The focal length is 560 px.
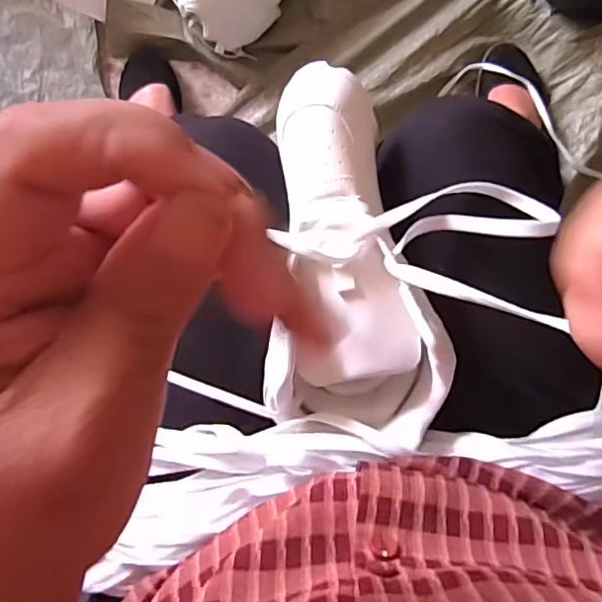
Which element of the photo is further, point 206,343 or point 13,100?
point 13,100

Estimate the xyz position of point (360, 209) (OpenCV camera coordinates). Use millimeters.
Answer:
(34, -56, 322)

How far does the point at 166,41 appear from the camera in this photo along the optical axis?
2.546 ft

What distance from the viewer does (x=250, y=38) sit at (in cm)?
77.4

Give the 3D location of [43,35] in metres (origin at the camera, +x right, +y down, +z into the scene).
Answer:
(-0.401, -0.415, 0.816)

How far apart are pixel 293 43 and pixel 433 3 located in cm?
22.1

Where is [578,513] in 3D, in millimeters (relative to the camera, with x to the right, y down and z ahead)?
(153, 112, 334)

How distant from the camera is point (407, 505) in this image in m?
0.30

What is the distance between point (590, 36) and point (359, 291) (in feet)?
2.22

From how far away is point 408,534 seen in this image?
0.961 ft

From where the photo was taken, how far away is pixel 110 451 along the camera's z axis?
12.6 cm

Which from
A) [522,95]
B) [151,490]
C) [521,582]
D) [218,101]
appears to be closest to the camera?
[521,582]

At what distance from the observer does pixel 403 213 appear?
1.058ft

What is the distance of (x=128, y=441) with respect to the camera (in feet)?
0.42

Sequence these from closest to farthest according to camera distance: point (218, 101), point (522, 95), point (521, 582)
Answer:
point (521, 582)
point (522, 95)
point (218, 101)

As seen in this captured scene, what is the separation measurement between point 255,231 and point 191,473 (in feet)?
0.86

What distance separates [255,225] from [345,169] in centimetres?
20.7

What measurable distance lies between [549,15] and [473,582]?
784 millimetres

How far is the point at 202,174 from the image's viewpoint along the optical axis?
11.0cm

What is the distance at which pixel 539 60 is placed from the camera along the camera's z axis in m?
0.79

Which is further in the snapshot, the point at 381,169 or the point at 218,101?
the point at 218,101

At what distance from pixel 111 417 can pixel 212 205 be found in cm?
4.9
